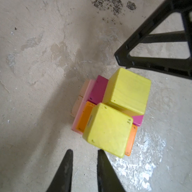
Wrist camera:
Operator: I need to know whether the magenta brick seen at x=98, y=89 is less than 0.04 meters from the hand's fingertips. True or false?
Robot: false
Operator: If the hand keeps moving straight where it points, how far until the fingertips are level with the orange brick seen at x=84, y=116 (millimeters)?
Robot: That'd be 34 millimeters.
